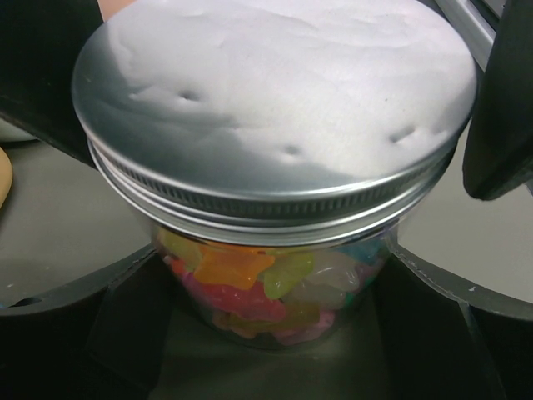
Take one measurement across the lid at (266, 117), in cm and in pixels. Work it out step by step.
True size ≈ 6.9 cm
Opposite edges: (79, 117), (467, 117)
Apparent size = 467 − 79 = 388 px
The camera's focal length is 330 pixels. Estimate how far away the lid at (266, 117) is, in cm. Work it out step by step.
Distance = focal length × true size / apparent size = 330 × 6.9 / 388 = 5.9 cm
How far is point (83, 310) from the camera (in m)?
0.073
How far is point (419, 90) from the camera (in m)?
0.061
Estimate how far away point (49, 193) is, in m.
0.174
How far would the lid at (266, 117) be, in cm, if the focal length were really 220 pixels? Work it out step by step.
Distance = focal length × true size / apparent size = 220 × 6.9 / 388 = 3.9 cm
